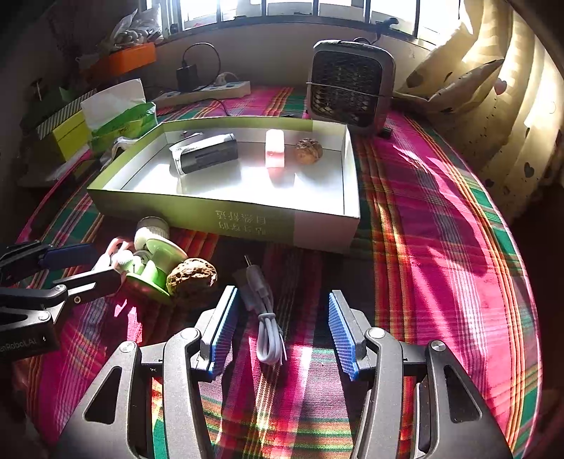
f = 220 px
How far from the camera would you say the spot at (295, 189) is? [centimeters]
Close to 18.7 centimeters.
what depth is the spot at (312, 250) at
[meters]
Roughly 0.149 meters.
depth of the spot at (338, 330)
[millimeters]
Around 92 millimeters.
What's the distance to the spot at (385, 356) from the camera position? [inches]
I'd estimate 2.5 inches.
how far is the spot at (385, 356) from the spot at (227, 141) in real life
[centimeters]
21.4 centimeters
